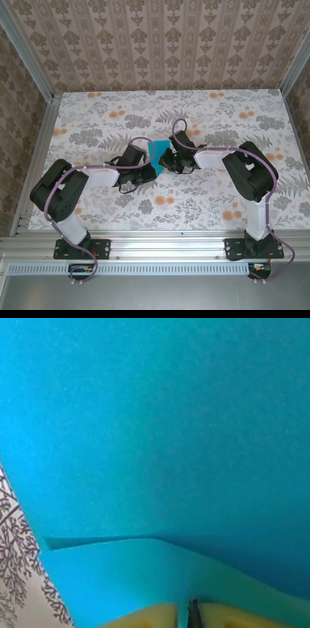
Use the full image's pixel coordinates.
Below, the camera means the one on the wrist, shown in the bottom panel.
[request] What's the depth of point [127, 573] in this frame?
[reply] about 10.5 cm
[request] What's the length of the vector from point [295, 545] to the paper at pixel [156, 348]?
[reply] about 3.7 cm
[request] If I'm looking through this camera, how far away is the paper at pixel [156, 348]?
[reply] about 7.8 cm
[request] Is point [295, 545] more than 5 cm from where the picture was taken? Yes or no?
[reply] yes
